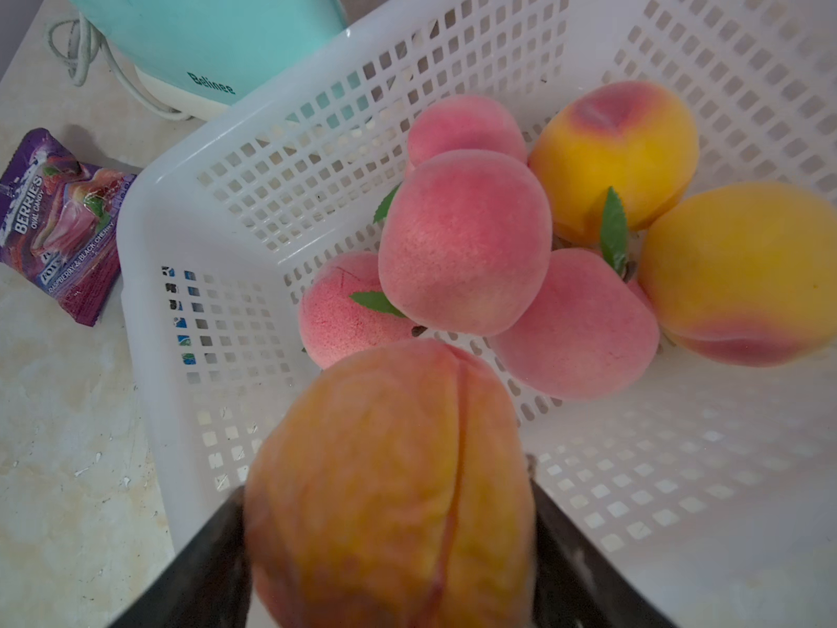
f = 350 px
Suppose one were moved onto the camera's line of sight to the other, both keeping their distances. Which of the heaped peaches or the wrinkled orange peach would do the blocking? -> the wrinkled orange peach
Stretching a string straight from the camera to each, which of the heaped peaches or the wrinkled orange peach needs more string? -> the heaped peaches
